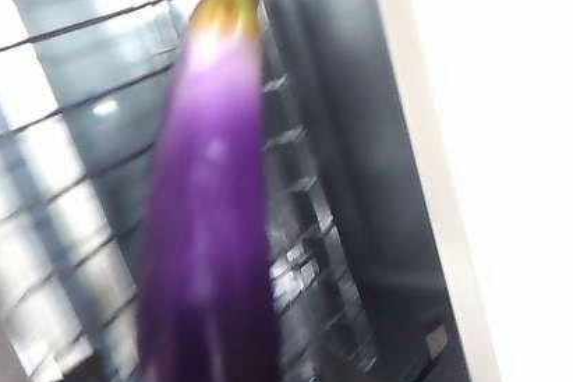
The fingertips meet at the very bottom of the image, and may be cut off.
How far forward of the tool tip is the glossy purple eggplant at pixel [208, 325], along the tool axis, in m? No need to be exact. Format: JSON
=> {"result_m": 0.06}
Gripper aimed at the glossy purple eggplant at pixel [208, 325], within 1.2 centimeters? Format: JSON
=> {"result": false}
